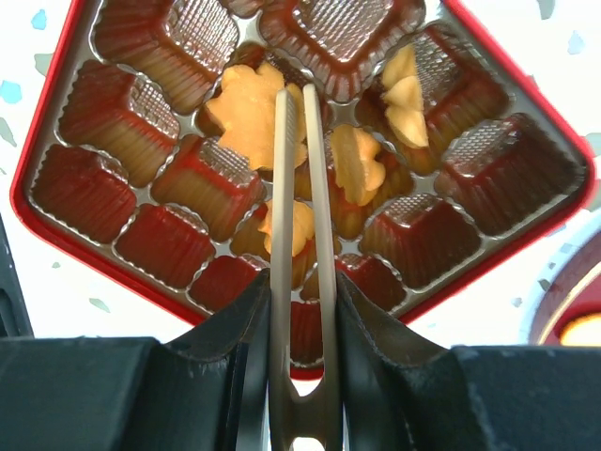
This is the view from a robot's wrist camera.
Question: Along the viewing direction, how far away is the spot at x=457, y=241 in mm? Just the number.
Answer: 164

Question: how far is the spot at x=365, y=230 from the spot at x=153, y=184 in real life
In mm, please. Just the number.
Answer: 97

Question: What's the distance to the spot at x=153, y=184 from the camera position in mm? Just the number.
Answer: 164

Question: Tell me: the spot at x=161, y=271 or the spot at x=365, y=230, which is nearer the camera?
Answer: spot at x=365, y=230

Question: how much deeper in the frame is the spot at x=7, y=169 than the spot at x=379, y=31
In mm, please. Just the number.
Answer: 70

